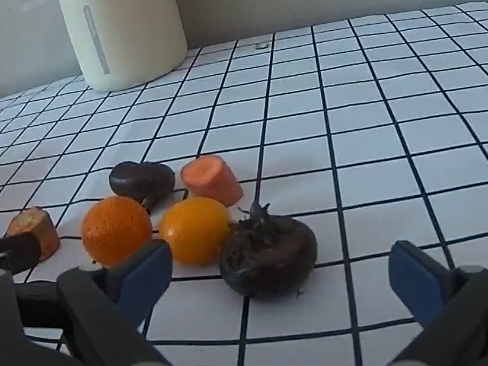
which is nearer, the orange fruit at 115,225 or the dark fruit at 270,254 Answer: dark fruit
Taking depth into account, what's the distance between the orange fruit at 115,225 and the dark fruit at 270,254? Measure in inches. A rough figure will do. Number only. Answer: 3
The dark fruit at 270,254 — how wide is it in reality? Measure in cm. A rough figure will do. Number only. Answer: 4
